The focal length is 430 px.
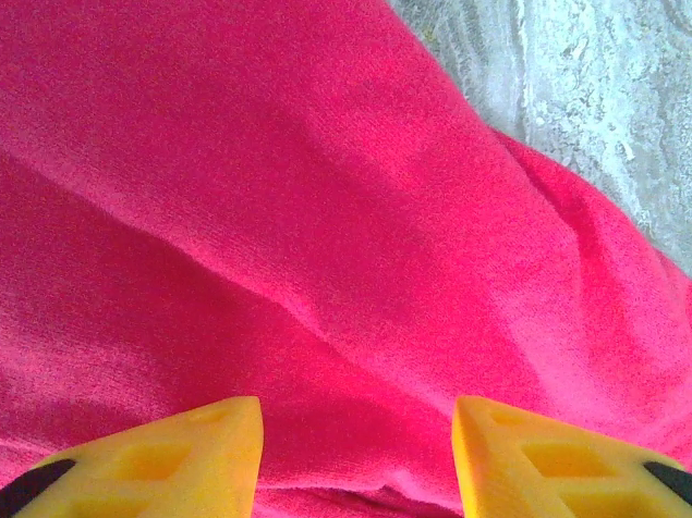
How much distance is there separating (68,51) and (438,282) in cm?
9.9

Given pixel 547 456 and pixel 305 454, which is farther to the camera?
pixel 305 454

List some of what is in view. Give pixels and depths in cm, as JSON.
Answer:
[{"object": "red cloth", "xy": [324, 214], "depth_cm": 10.7}]

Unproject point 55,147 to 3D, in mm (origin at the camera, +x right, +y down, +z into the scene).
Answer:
(-57, -22, 83)

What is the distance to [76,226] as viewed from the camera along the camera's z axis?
91 mm

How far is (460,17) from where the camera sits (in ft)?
0.32

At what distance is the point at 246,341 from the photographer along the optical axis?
4.37 inches

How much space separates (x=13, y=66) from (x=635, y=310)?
0.589ft

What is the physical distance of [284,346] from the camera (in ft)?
0.38

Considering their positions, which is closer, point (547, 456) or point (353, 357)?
point (547, 456)

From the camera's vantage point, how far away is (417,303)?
0.12 m

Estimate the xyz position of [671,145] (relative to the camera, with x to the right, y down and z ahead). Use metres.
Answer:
(0.111, -0.039, 0.142)

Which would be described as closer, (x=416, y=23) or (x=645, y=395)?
(x=416, y=23)

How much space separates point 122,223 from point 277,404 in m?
0.06

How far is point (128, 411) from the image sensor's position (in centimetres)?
10.1

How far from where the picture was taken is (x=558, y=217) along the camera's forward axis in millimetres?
127

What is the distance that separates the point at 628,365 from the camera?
152 mm

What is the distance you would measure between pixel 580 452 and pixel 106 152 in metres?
0.10
